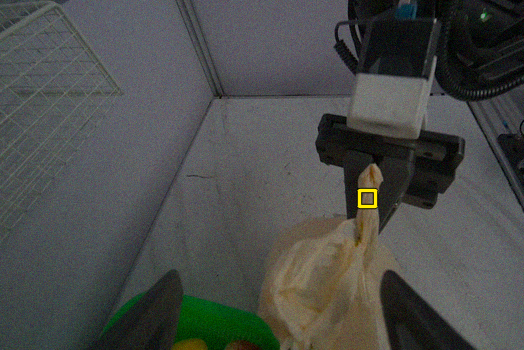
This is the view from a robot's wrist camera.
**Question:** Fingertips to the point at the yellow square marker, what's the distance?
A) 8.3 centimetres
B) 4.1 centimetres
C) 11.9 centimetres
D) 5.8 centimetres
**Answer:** A

